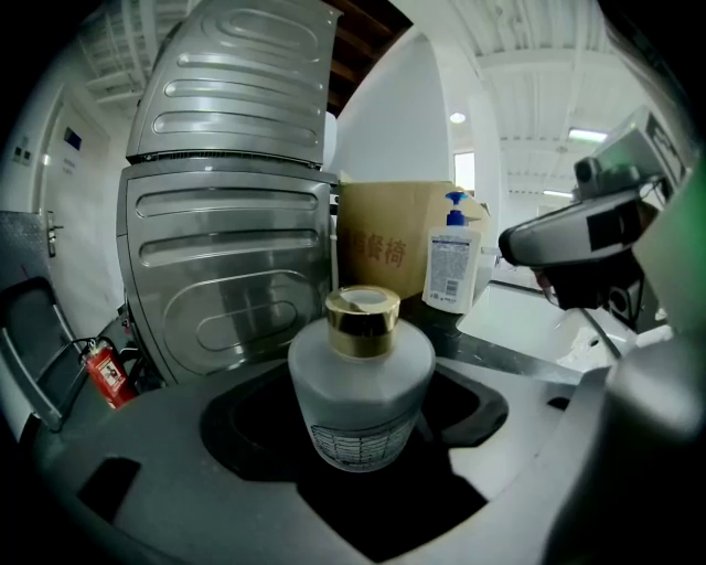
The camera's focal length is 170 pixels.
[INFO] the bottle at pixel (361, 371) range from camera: 7 cm
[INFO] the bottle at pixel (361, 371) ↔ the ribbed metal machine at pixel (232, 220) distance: 38 cm
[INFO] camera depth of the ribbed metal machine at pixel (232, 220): 29 cm
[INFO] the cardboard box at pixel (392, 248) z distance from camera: 53 cm
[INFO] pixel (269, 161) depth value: 30 cm
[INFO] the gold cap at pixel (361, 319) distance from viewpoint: 7 cm
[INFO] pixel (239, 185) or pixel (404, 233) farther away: pixel (404, 233)
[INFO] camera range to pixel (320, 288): 48 cm
